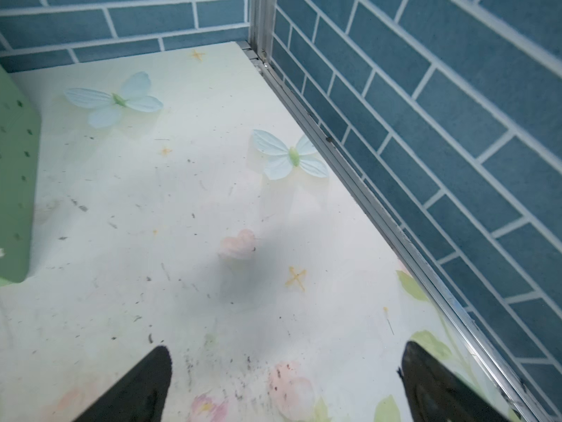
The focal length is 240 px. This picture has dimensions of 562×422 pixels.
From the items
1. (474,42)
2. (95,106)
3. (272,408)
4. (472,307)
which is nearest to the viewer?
(272,408)

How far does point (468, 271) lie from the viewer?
0.921ft

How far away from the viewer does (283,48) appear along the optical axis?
17.88 inches

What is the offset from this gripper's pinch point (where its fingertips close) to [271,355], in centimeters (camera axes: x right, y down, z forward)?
(-0.7, 6.5, 11.2)

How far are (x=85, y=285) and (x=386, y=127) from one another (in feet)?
1.209

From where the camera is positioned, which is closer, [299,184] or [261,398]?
[261,398]

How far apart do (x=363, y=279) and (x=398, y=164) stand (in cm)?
15.8

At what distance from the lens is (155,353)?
0.279ft

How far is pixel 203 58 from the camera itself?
404 mm

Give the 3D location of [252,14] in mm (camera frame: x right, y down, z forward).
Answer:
(-52, -337, 449)

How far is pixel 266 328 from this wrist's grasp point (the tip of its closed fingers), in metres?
0.131

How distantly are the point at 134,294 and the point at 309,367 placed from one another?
6.57 inches

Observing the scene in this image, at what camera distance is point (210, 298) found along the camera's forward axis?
22.0 centimetres

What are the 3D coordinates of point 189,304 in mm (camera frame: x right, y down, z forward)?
(-83, 80, 214)

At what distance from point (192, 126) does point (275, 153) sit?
0.387 feet

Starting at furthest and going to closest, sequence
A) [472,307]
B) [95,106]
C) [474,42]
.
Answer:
[95,106] → [472,307] → [474,42]

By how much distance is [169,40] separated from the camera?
0.410 meters

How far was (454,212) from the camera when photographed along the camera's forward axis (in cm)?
27.4

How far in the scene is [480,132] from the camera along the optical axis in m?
0.228

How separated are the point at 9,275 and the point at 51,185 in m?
0.096

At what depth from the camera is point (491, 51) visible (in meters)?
0.204

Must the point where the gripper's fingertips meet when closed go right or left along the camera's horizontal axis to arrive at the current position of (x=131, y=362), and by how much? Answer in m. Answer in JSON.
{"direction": "left", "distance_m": 0.119}

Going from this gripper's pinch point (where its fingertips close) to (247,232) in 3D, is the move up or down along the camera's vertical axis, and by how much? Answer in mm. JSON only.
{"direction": "up", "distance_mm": 31}

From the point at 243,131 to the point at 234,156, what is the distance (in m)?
0.046

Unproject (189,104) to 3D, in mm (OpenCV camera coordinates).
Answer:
(-131, -142, 345)

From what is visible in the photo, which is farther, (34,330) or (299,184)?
(299,184)

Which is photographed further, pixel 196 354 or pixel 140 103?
pixel 140 103
